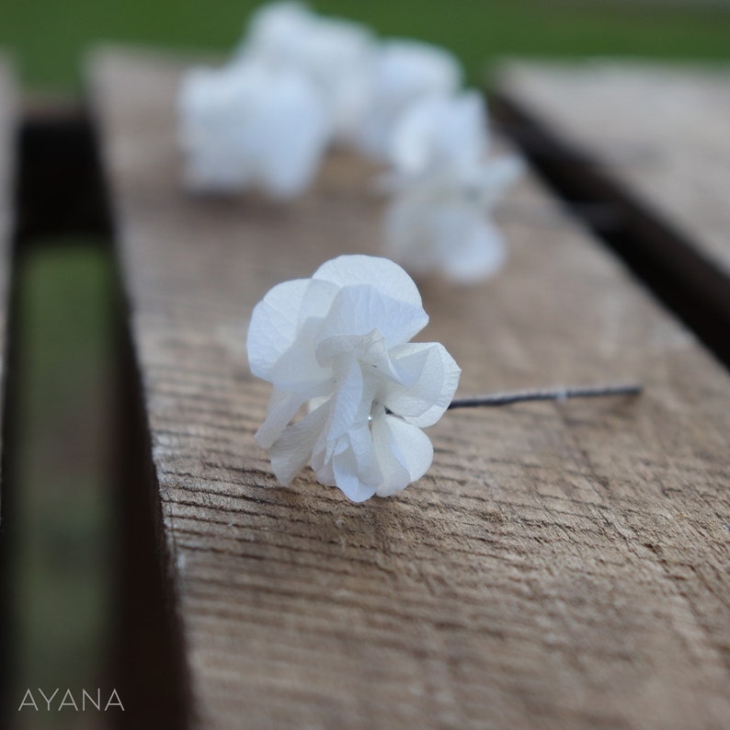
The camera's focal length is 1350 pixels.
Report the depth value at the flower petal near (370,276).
20.1 centimetres
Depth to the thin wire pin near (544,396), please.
24.3 centimetres
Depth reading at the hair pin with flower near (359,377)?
19.7 centimetres
